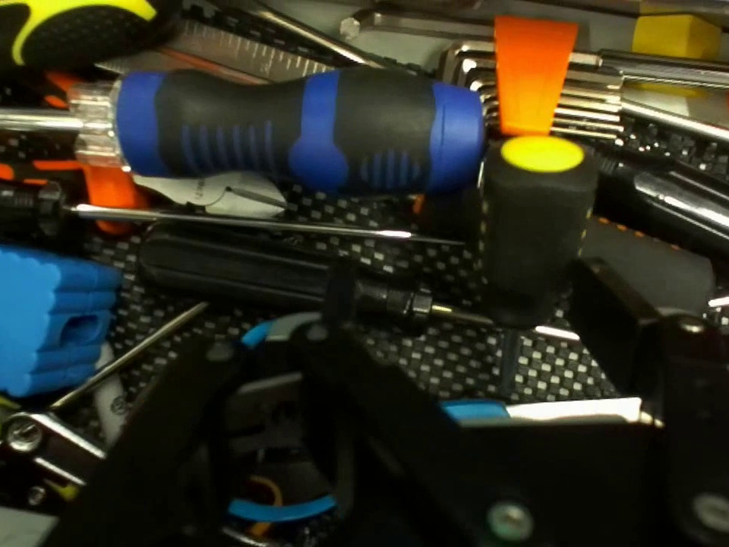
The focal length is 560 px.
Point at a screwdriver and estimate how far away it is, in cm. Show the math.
Pixel: (361, 130)
Opposite edges: (206, 73), (206, 175)
Apparent size = 175 - 73 = 102 px
True size ~ 3.8 cm
Depth = focal length * true size / apparent size = 560 * 3.8 / 102 = 20.9 cm
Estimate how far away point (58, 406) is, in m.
0.254
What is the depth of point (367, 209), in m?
0.260
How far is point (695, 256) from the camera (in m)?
0.238
